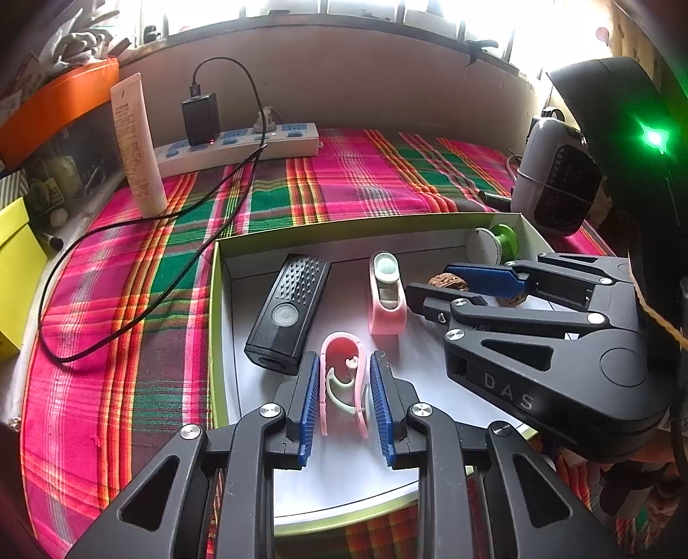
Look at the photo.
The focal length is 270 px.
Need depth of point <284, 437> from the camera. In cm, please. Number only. 6.9
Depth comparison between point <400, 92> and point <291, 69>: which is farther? point <400, 92>
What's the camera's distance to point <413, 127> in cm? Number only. 43.9
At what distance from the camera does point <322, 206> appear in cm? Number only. 22.1
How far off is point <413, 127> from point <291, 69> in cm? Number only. 25.7
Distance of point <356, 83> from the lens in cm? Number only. 35.9
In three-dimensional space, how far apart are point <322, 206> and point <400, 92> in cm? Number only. 35.9
